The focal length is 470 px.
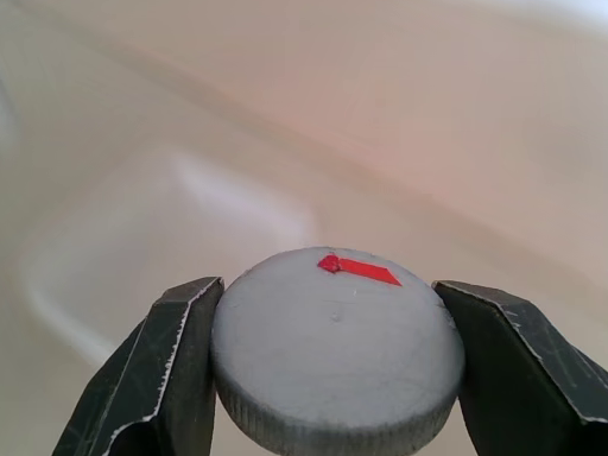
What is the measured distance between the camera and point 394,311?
8.9 cm

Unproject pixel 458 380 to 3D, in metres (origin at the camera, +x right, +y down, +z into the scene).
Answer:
(0.027, 0.026, 0.080)

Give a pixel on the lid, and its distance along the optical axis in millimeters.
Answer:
(336, 358), 79 millimeters

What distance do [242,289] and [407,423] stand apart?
41 millimetres

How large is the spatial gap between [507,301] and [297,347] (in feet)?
0.120

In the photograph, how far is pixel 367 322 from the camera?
0.086m

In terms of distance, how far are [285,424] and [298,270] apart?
36 millimetres

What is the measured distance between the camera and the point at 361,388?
74mm

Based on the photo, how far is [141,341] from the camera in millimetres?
68

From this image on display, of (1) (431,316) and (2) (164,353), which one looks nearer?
(2) (164,353)

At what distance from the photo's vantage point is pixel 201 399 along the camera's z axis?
0.076 meters

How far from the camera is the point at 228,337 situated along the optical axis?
0.276 feet

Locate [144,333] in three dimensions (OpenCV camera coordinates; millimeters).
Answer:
(-24, 16, 70)

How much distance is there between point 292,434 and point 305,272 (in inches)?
1.41

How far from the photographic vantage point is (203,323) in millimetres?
82

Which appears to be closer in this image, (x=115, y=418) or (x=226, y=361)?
(x=115, y=418)

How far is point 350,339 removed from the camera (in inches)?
3.26
